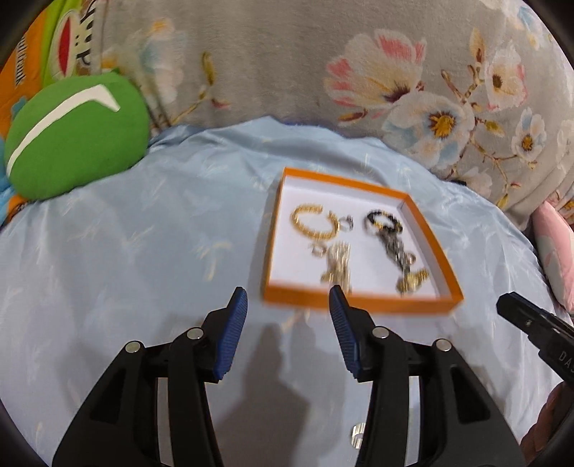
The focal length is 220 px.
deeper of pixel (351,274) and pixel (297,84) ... Pixel (297,84).
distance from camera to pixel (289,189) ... 12 inches.
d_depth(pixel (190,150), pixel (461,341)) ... 7 inches.
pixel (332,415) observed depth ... 4 inches.
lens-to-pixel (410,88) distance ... 12 inches.
